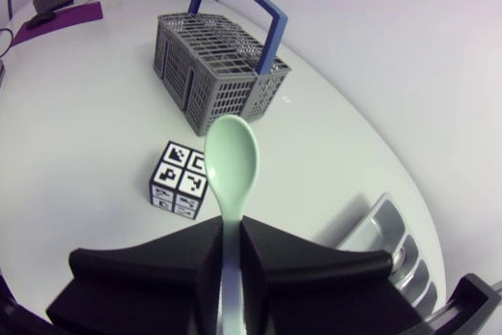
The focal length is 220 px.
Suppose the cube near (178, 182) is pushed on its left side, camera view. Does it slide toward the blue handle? yes
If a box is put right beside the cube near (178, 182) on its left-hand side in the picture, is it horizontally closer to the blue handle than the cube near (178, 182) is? no
